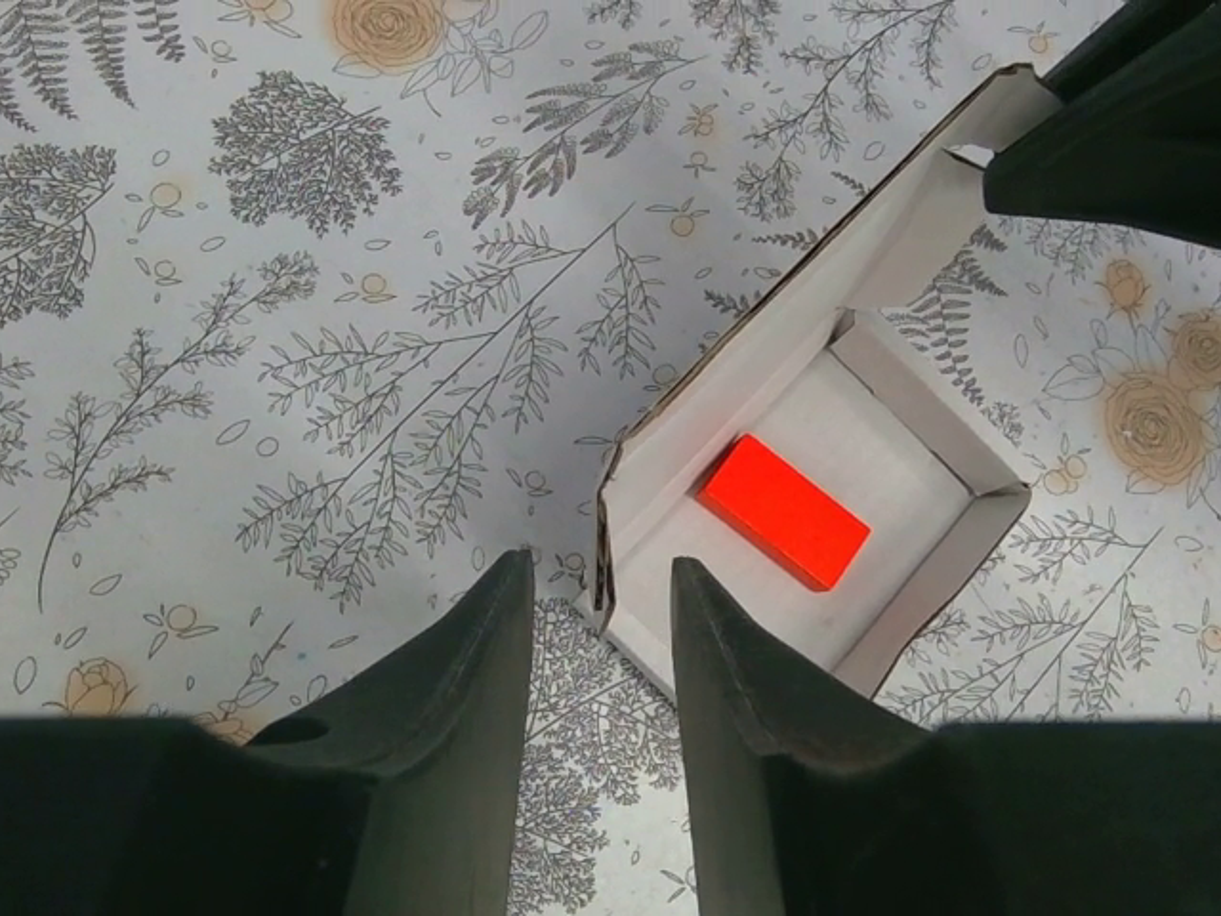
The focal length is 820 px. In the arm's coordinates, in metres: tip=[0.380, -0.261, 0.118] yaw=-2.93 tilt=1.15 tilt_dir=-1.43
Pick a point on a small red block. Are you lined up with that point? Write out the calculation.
Small red block: pixel (764, 497)
Going straight down, the gripper lands at: (552, 619)
Gap right in the picture ≈ 0.063 m
Gap up in the picture ≈ 0.038 m
Picture right, in the arm's axes = (cos(yaw), sin(yaw)) = (cos(-2.93), sin(-2.93)) = (-0.978, -0.210)
Picture up, in the arm's axes = (-sin(yaw), cos(yaw)) = (0.210, -0.978)
Move = gap right × picture right + gap up × picture up = 0.063 × (-0.978, -0.210) + 0.038 × (0.210, -0.978) = (-0.054, -0.050) m
Target = tip + move = (0.380, -0.261) + (-0.054, -0.050) = (0.326, -0.311) m
Length of the move = √((-0.054)² + (-0.050)²) = 0.074 m
Lined up (within 0.02 m)? 0.074 ≥ 0.02, so no
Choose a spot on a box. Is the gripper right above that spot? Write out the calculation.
Box: pixel (813, 380)
Going straight down, the gripper lands at: (552, 619)
Gap right in the picture ≈ 0.088 m
Gap up in the picture ≈ 0.082 m
Picture right, in the arm's axes = (cos(yaw), sin(yaw)) = (cos(-2.93), sin(-2.93)) = (-0.978, -0.210)
Picture up, in the arm's axes = (-sin(yaw), cos(yaw)) = (0.210, -0.978)
Move = gap right × picture right + gap up × picture up = 0.088 × (-0.978, -0.210) + 0.082 × (0.210, -0.978) = (-0.069, -0.099) m
Target = tip + move = (0.380, -0.261) + (-0.069, -0.099) = (0.311, -0.360) m
Length of the move = √((-0.069)² + (-0.099)²) = 0.121 m
Lined up (within 0.02 m)? 0.121 ≥ 0.02, so no
